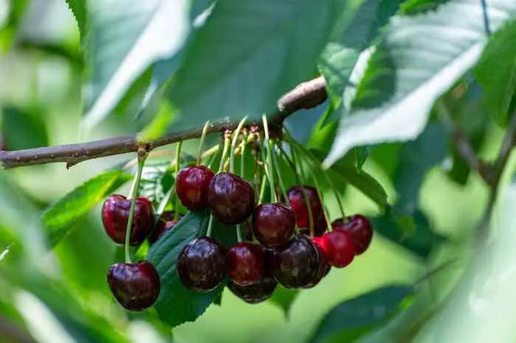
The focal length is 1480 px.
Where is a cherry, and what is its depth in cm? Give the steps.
Location: (201, 264)
Edge pixels: (193, 290), (211, 238)
Apparent size = √((211 − 193)² + (290 − 238)²) = 55 px
Actual size ≈ 2.3 cm
Distance from the camera = focal length × actual size / apparent size = 1480 × 2.3 / 55 = 61.9 cm
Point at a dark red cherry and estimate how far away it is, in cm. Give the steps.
Location: (134, 284)
Edge pixels: (109, 268), (156, 298)
Apparent size = √((156 − 109)² + (298 − 268)²) = 56 px
Actual size ≈ 2.4 cm
Distance from the camera = focal length × actual size / apparent size = 1480 × 2.4 / 56 = 63.4 cm
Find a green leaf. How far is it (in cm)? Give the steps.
Location: (166, 268)
Edge pixels: (172, 326), (193, 211)
Apparent size = √((193 − 172)² + (326 − 211)²) = 117 px
Actual size ≈ 5.1 cm
Distance from the camera = focal length × actual size / apparent size = 1480 × 5.1 / 117 = 64.5 cm
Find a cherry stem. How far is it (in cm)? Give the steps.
Location: (133, 205)
Edge pixels: (125, 262), (138, 151)
Apparent size = √((138 − 125)² + (262 − 151)²) = 112 px
Actual size ≈ 4.9 cm
Distance from the camera = focal length × actual size / apparent size = 1480 × 4.9 / 112 = 64.8 cm
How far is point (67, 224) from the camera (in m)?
0.703
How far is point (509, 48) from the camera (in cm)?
52.1
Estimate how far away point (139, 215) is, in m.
0.658
